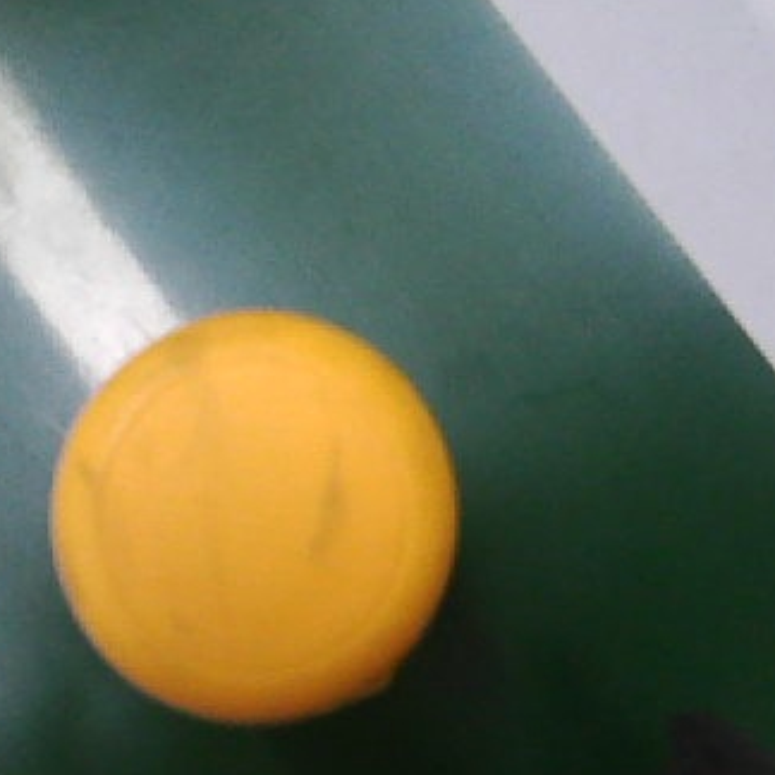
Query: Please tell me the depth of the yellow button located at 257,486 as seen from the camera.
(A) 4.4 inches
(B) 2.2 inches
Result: (A)
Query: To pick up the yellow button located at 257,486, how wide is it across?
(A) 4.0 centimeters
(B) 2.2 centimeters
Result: (A)
